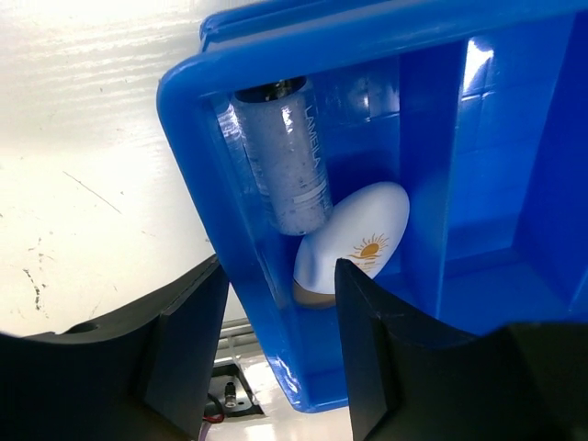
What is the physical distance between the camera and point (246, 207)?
0.127 m

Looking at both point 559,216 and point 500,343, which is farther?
point 559,216

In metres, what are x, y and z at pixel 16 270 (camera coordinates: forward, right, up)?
(0.221, -0.172, -0.029)

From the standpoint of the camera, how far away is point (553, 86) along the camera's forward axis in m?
0.183

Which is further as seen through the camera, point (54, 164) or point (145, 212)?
point (145, 212)

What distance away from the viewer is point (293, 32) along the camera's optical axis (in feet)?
0.272

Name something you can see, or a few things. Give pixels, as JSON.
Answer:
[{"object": "clear vial", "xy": [288, 170]}]

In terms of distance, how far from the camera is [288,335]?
16.8cm

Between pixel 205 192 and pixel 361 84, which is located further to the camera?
pixel 361 84

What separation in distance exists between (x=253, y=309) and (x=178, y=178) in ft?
0.300

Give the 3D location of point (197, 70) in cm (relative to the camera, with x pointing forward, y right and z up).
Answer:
(8.4, -2.3, 3.6)

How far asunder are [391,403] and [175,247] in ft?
0.617

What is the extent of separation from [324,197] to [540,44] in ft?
0.412

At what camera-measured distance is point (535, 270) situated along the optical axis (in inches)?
9.19

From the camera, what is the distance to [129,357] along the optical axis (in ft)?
0.214

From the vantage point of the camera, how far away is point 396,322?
8.0 cm

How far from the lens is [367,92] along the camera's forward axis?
174 mm

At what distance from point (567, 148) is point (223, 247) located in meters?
0.183
